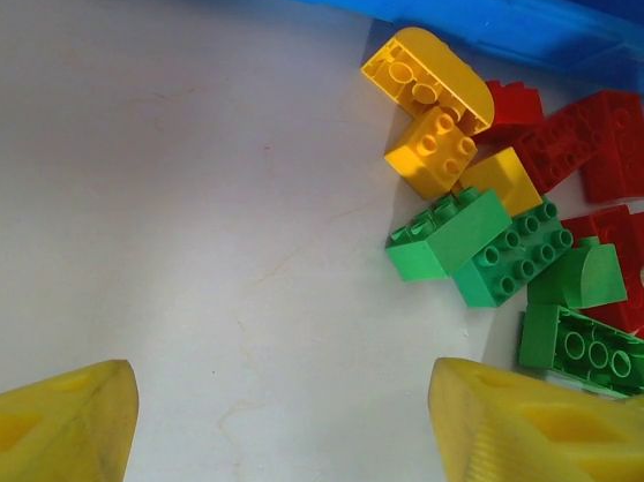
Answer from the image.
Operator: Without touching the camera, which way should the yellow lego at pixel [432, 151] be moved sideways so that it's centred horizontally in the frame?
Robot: Left.
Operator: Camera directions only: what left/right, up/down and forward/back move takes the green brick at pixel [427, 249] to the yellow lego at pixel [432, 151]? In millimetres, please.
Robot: Right 8mm, then up 44mm, then forward 19mm.
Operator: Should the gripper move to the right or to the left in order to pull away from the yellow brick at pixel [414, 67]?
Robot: Left.
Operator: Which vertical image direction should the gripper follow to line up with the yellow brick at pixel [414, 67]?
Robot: Up.
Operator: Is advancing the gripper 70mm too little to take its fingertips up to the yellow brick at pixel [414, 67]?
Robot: Yes.
